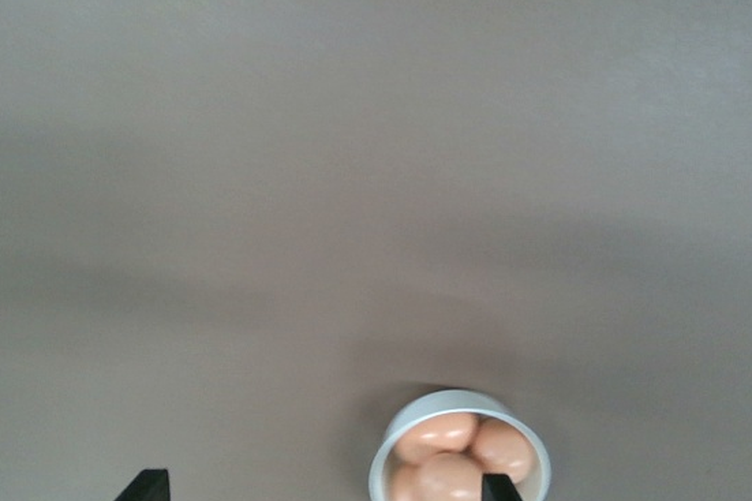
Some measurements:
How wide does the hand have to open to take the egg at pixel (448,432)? 0.024 m.
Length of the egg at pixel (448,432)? 0.059 m.
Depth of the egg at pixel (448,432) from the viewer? 0.349 m.
